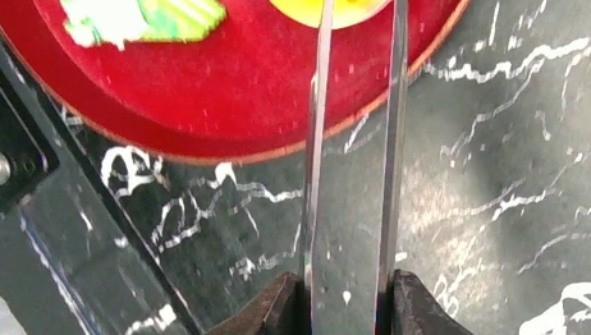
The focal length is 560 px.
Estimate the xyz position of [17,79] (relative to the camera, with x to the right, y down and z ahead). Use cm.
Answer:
(-17.1, -5.3, 37.8)

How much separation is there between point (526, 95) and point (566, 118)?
0.069 feet

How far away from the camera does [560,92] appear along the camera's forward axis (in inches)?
9.57

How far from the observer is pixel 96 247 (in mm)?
372

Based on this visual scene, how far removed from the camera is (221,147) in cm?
30.2

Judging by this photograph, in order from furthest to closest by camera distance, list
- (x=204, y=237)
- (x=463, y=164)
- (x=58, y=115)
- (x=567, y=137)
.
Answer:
(x=58, y=115) > (x=204, y=237) > (x=463, y=164) > (x=567, y=137)

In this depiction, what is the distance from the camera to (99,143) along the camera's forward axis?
35.5 cm

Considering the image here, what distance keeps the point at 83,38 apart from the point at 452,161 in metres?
0.193

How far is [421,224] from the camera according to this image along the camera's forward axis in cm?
27.9

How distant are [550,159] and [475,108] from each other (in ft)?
0.141

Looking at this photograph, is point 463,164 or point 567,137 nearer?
point 567,137

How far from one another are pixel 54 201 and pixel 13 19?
11.2cm

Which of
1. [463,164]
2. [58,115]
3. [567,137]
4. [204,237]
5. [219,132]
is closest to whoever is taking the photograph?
[567,137]

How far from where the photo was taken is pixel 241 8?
0.299 m

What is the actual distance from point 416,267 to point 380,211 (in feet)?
0.115

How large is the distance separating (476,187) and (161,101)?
0.591 feet

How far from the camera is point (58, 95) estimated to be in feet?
1.067

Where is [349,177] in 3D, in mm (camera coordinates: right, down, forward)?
(29, 5, 292)

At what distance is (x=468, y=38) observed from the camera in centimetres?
25.8

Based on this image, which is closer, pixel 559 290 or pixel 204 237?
pixel 559 290

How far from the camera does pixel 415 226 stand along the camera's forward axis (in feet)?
0.920

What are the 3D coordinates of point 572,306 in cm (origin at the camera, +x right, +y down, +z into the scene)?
(13.6, 6.8, 25.2)

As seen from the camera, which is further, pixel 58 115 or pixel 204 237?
pixel 58 115
